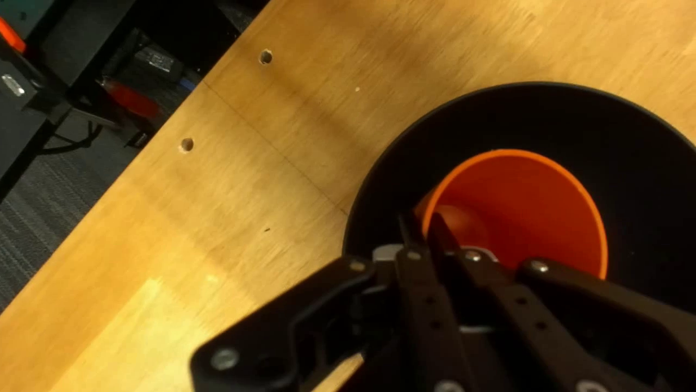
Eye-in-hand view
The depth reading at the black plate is 19.2 centimeters.
